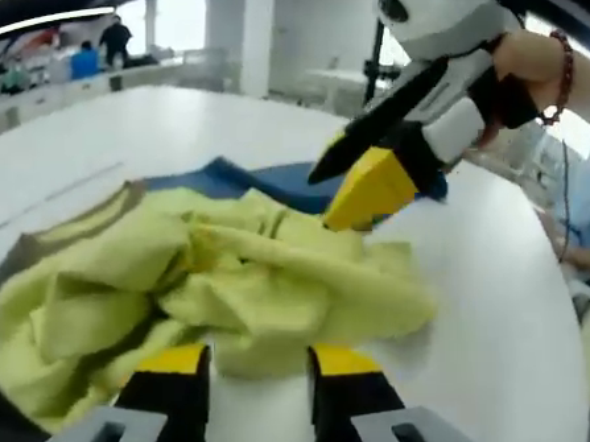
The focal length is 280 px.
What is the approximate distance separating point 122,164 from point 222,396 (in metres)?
0.300

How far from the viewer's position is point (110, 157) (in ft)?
1.004

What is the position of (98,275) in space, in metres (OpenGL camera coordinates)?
(-0.082, -0.023, -0.095)

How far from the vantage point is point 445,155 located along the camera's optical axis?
0.117m

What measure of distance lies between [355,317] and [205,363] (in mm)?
78

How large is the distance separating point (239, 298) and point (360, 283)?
58mm

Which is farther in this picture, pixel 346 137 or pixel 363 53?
pixel 363 53

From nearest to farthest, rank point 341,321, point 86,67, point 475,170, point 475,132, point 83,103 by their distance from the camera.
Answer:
point 475,132 < point 341,321 < point 475,170 < point 83,103 < point 86,67

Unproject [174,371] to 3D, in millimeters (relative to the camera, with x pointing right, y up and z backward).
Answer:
(-40, -52, -80)

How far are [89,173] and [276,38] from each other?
4.927m

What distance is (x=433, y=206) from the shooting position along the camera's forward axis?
30.3 cm

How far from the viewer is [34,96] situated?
1125 millimetres

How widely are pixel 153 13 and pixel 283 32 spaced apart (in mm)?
2635

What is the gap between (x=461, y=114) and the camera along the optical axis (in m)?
0.107

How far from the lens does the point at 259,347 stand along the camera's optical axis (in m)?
0.113

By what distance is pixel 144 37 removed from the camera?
13.257ft

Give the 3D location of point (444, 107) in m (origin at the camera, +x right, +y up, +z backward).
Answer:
(0.072, 0.053, -0.113)

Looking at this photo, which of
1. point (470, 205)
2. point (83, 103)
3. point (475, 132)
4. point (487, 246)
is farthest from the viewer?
point (83, 103)

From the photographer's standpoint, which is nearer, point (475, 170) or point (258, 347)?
point (258, 347)

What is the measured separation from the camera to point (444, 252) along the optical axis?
9.04 inches

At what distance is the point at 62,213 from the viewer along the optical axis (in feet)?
0.660

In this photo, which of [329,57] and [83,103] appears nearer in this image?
[83,103]

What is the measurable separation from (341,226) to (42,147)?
51.7 cm
